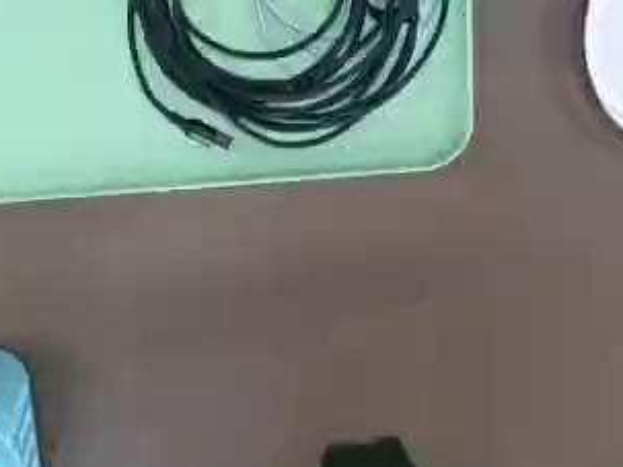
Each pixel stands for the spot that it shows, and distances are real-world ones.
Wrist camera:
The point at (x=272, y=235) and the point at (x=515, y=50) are 21 centimetres apart.
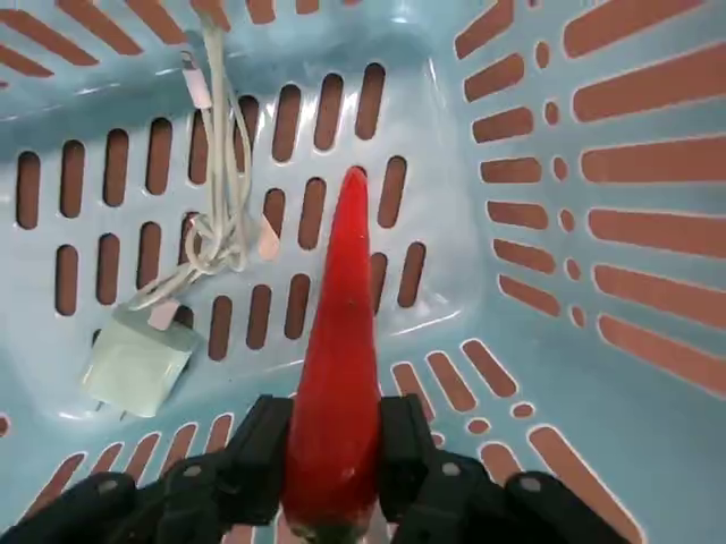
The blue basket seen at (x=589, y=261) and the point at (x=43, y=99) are 24 centimetres apart.
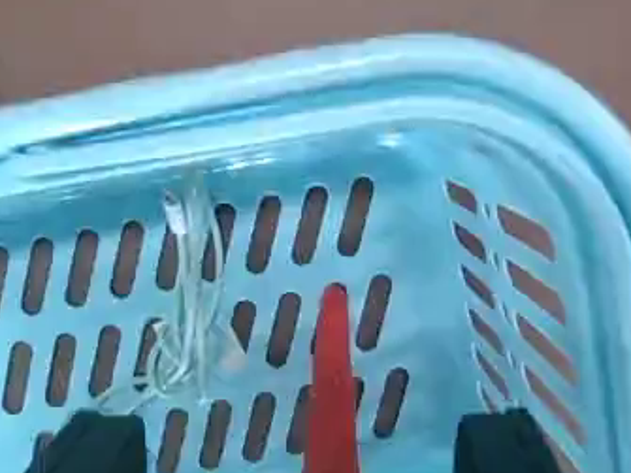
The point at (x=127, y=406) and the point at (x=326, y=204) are 14 centimetres apart.
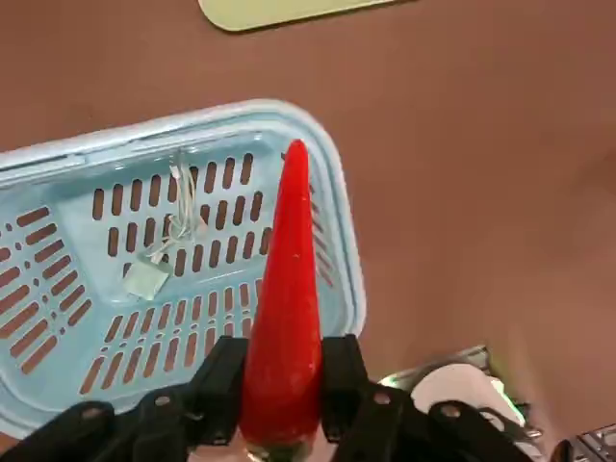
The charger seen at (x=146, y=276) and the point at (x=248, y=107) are 27 centimetres apart.
